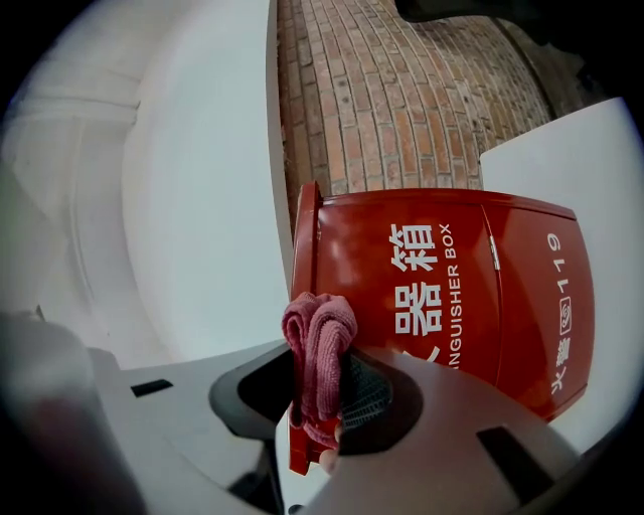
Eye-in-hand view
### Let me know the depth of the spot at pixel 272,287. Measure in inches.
It's roughly 18.5 inches from the lens.

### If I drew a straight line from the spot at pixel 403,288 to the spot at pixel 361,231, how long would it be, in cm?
Approximately 6.5 centimetres.

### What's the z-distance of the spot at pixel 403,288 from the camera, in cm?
Roughly 12.3 centimetres from the viewpoint.

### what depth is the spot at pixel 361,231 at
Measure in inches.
5.7 inches, roughly.

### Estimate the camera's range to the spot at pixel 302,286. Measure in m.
It's about 0.141 metres away.

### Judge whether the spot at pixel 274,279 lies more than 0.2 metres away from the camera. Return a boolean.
true

